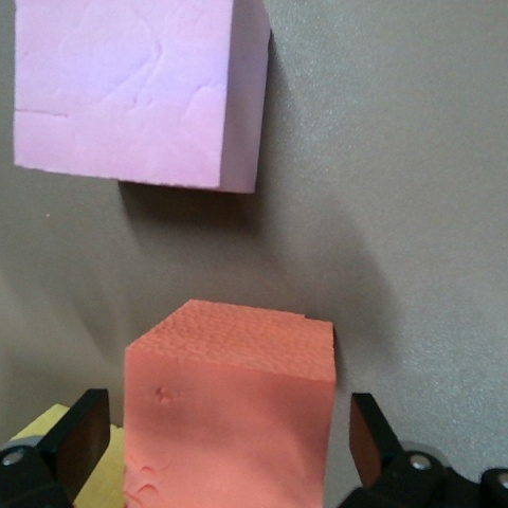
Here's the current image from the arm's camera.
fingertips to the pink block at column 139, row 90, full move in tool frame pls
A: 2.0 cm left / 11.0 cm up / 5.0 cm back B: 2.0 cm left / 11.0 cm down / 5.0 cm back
A
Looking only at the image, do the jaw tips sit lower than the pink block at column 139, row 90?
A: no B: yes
B
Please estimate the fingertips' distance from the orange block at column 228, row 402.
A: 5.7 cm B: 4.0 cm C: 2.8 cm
A
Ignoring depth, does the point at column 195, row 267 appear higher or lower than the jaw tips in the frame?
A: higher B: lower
A
